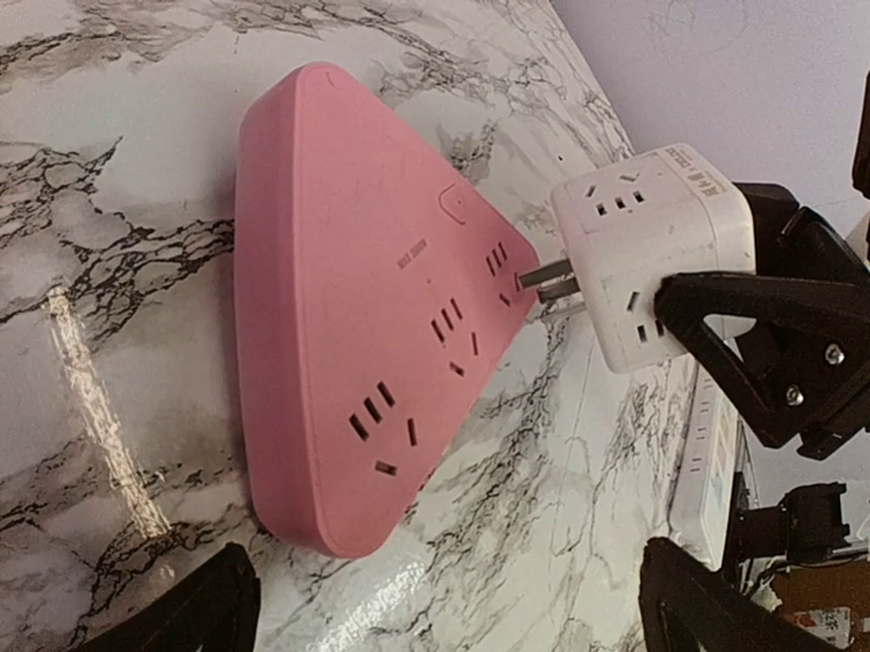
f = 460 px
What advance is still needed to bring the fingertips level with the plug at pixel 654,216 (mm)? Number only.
61
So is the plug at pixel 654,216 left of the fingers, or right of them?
right
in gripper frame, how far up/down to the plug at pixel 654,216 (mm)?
up by 68
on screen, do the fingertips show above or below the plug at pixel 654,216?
below
